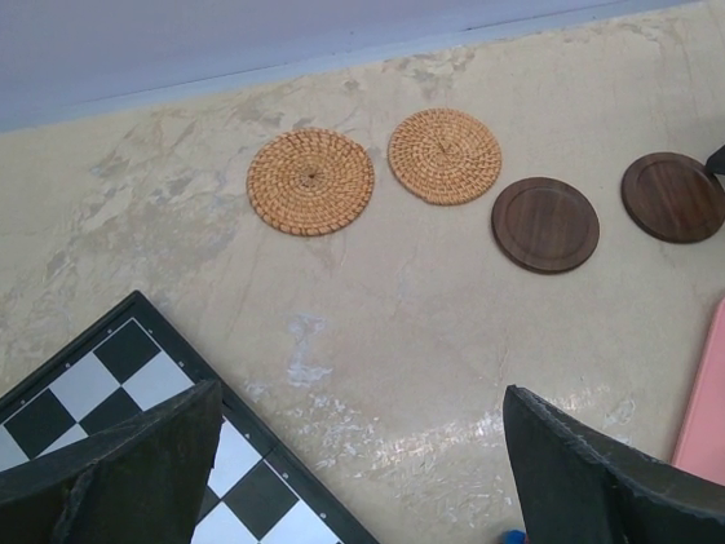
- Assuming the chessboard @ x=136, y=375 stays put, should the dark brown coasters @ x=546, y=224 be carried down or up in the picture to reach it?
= down
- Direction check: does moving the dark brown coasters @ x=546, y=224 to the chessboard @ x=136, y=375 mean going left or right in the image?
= left
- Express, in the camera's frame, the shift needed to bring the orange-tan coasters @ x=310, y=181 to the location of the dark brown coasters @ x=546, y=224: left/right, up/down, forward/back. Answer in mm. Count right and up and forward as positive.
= (196, -38, -10)
